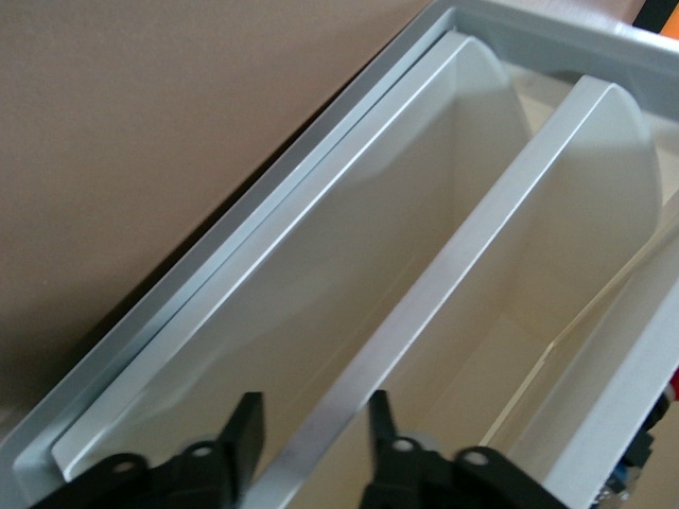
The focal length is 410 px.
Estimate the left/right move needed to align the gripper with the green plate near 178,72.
Not in this picture.
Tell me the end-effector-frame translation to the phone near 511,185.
Not found.
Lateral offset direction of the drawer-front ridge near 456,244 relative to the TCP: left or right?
Right.
